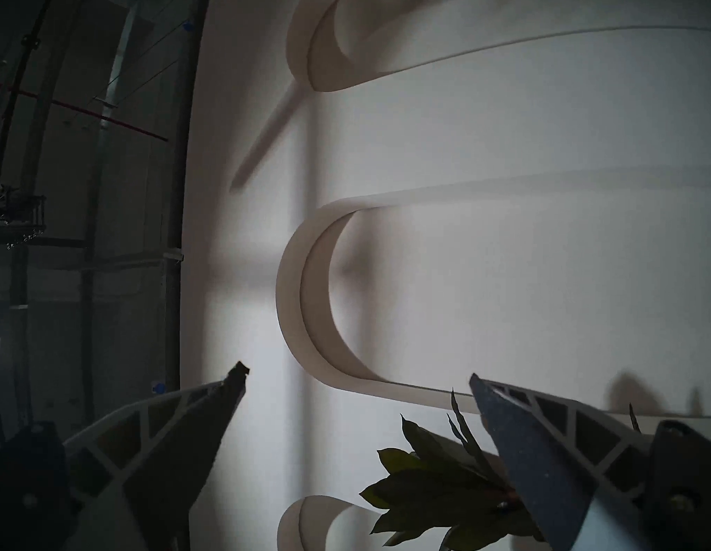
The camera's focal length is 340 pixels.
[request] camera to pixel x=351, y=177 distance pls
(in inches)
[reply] 54.9 in
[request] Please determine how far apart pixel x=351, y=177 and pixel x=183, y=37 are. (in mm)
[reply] 1963 mm
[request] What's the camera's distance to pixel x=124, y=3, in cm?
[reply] 329.1 cm
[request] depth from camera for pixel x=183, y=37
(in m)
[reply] 2.196 m
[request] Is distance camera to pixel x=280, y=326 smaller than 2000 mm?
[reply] Yes
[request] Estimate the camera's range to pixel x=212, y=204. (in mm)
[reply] 1870 mm
